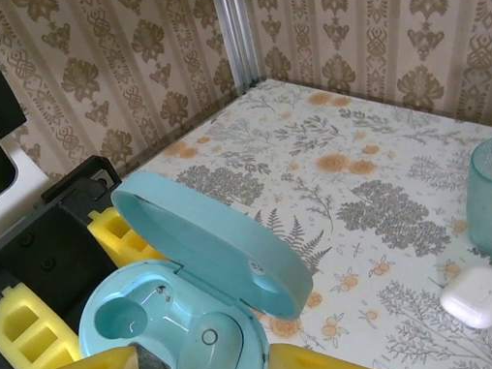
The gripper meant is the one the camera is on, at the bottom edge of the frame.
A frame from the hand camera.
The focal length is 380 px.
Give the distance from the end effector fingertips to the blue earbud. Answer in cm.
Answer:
around 0.6 centimeters
